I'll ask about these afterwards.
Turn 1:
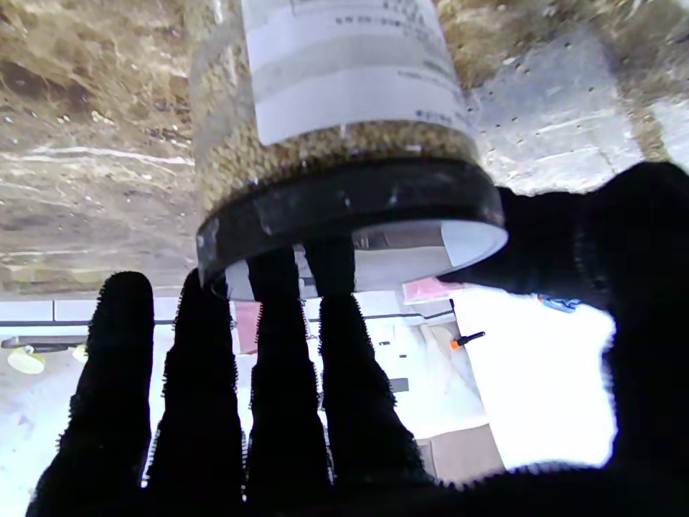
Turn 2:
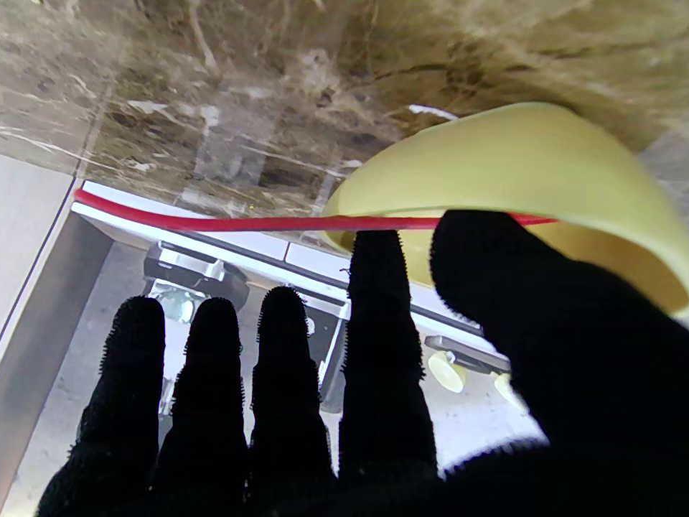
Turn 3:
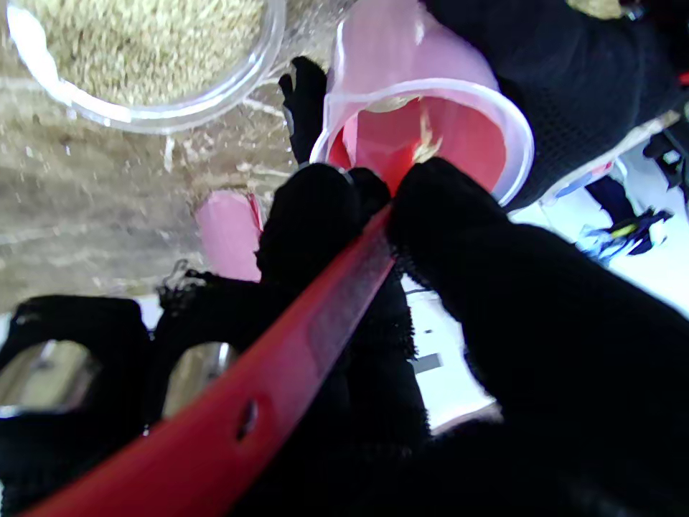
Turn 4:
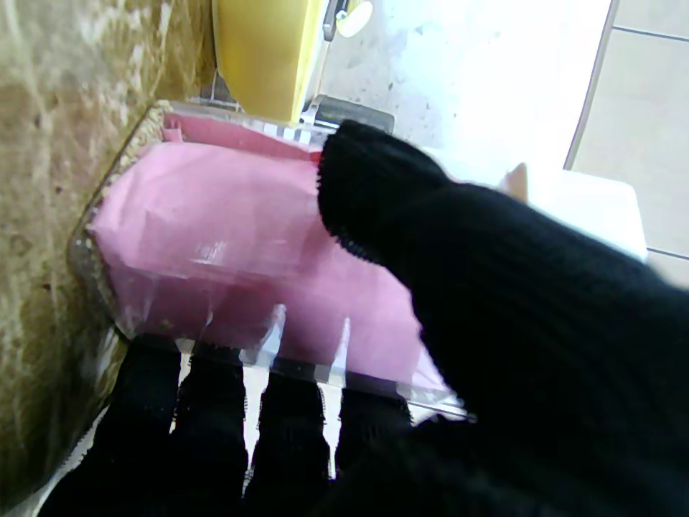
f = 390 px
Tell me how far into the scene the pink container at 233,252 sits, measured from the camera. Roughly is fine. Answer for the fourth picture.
8 cm
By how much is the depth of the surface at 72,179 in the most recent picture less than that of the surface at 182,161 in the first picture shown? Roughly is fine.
13 cm
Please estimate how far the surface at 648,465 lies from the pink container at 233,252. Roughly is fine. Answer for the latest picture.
7 cm
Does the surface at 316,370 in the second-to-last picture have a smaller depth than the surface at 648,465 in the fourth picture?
nope
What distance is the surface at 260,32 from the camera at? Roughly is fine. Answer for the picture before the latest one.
23 cm
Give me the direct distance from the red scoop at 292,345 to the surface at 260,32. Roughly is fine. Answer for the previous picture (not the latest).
23 cm
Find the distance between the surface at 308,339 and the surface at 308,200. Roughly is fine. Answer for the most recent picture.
3 cm
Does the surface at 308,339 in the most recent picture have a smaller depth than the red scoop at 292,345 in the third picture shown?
nope
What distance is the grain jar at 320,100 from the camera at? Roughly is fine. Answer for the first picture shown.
8 cm
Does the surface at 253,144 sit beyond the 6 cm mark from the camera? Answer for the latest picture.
yep
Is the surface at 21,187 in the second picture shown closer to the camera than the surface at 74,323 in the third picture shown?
nope
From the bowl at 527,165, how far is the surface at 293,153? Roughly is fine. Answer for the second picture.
11 cm
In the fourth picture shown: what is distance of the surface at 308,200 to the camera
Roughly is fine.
9 cm
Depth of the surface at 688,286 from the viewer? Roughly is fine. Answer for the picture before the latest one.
200 cm
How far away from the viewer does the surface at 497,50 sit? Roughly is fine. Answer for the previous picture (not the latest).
13 cm
